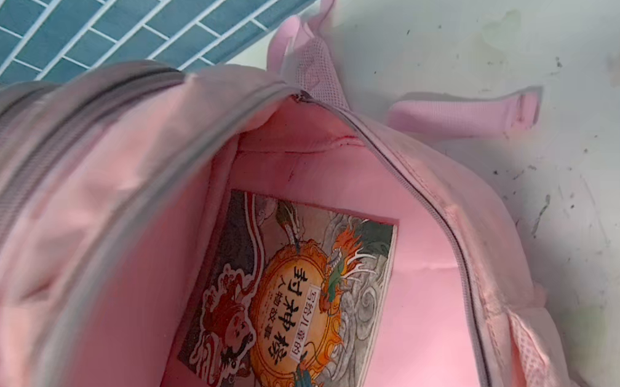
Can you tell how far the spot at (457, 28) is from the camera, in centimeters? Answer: Approximately 34.6 cm
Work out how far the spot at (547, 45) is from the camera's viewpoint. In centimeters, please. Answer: Approximately 28.0 cm
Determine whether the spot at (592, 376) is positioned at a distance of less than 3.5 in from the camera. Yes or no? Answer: No
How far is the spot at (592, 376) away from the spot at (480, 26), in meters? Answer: Approximately 0.260 m
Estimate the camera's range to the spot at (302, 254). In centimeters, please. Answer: Approximately 23.2 cm
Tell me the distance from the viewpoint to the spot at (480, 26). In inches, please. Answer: Approximately 12.9 in
